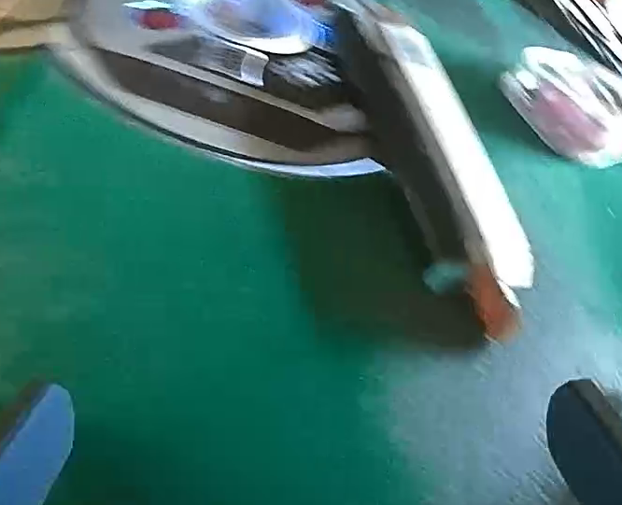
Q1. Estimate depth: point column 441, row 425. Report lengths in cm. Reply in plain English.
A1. The distance between the camera and point column 441, row 425 comes out to 16.0 cm.

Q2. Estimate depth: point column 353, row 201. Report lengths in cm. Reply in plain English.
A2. The distance between the camera and point column 353, row 201 comes out to 19.9 cm.

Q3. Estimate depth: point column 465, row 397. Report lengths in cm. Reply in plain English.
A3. The distance between the camera and point column 465, row 397 comes out to 16.9 cm.

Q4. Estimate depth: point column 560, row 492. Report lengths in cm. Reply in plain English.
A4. The distance between the camera and point column 560, row 492 comes out to 16.2 cm.

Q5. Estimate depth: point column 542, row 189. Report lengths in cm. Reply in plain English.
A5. The distance between the camera and point column 542, row 189 comes out to 26.2 cm.

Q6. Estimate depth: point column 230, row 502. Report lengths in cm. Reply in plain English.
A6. The distance between the camera and point column 230, row 502 comes out to 12.3 cm.

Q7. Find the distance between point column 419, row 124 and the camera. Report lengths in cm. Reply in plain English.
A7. The camera is separated from point column 419, row 124 by 21.4 cm.

